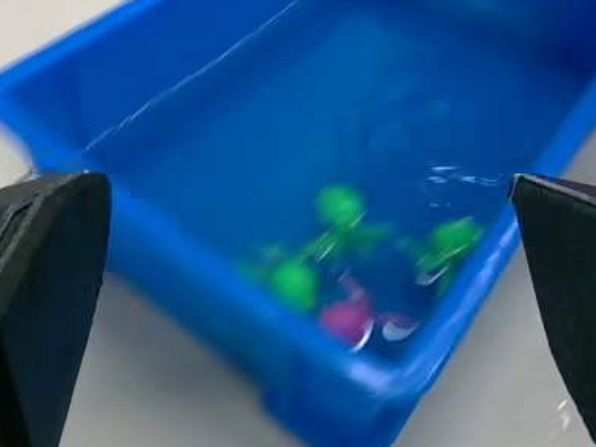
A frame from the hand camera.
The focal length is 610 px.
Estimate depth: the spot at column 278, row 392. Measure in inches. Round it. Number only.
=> 8
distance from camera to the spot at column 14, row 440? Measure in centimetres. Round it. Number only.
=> 6
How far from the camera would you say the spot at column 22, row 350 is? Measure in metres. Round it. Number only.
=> 0.06
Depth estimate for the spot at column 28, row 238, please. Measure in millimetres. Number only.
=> 65
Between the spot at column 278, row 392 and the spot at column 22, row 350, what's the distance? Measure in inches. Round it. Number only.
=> 6
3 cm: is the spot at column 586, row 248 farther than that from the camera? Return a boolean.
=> True
